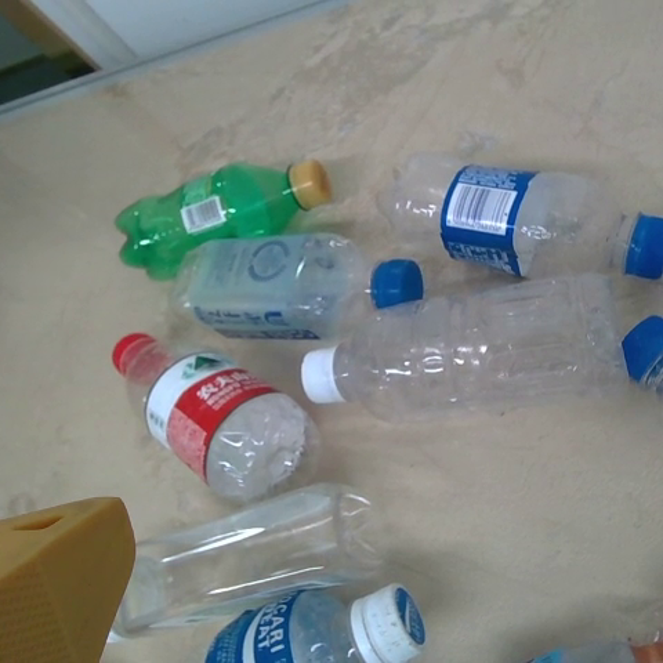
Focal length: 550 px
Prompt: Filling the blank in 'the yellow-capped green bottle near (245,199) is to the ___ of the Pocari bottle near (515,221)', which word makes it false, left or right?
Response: Right.

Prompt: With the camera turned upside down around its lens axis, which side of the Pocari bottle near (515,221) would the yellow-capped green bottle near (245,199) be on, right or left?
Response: Right.

